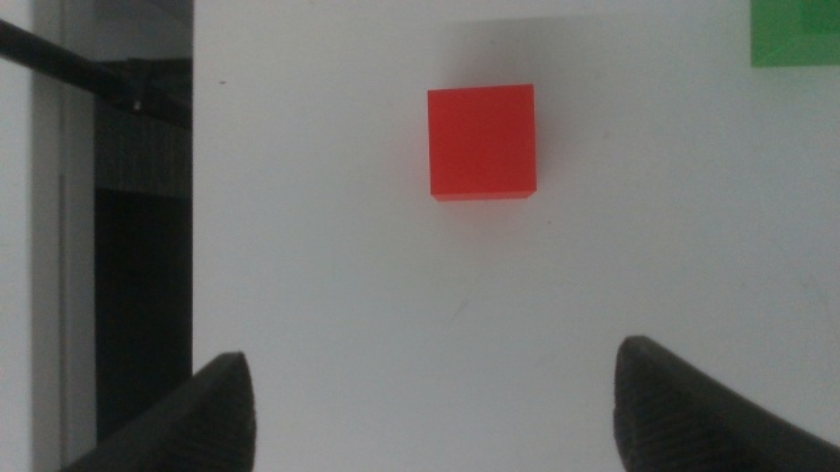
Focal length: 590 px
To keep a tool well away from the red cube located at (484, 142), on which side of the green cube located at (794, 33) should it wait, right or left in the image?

right

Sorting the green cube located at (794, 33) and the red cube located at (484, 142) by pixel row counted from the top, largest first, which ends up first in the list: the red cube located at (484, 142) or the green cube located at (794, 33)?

the red cube

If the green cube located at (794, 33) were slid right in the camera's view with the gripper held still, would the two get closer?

no

